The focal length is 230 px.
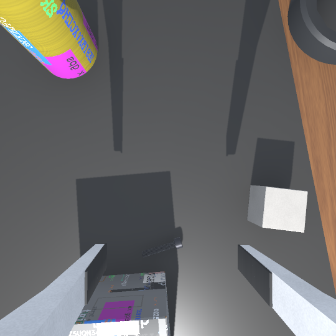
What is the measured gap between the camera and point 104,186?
0.682 feet

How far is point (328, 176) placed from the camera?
217mm

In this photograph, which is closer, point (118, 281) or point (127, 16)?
point (118, 281)

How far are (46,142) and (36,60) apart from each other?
7.9 centimetres

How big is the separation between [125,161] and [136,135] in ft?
0.087

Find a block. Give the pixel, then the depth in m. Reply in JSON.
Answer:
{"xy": [277, 208], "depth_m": 0.180}

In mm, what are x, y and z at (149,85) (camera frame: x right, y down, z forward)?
(-18, -77, 214)

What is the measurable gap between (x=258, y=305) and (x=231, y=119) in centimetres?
16.7

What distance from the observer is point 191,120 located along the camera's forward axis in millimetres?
213

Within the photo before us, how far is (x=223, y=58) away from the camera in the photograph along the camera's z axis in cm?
21.7

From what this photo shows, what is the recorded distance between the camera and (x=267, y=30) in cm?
21.9

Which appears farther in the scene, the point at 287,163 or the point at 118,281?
the point at 287,163

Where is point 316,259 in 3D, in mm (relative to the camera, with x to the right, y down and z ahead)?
(129, 81, 211)

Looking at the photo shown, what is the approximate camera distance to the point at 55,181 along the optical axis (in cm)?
20.7

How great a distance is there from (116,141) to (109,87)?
0.051 metres

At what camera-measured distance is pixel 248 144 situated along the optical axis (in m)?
0.214

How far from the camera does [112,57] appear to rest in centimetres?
21.4
